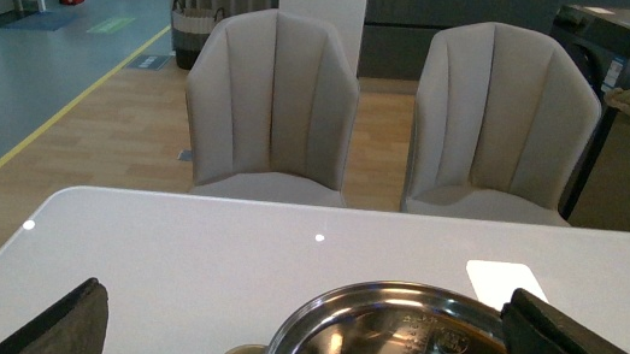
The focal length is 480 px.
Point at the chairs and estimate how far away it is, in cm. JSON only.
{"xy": [272, 108], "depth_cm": 142.2}
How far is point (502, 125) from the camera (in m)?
1.341
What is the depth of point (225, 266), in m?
0.664
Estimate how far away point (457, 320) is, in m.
0.395
